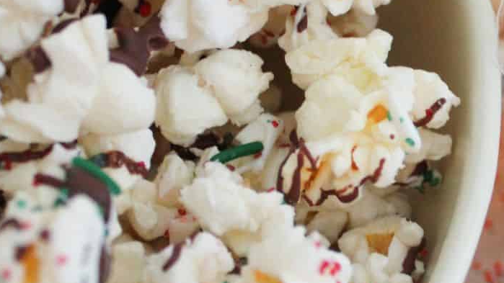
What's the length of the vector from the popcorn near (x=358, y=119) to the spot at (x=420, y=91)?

approximately 1.1 centimetres

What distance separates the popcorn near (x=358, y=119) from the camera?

approximately 26.1 centimetres

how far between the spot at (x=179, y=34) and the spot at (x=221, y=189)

approximately 2.4 centimetres

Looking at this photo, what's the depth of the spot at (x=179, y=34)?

approximately 26.3 centimetres

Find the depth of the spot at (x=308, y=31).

approximately 27.1 centimetres

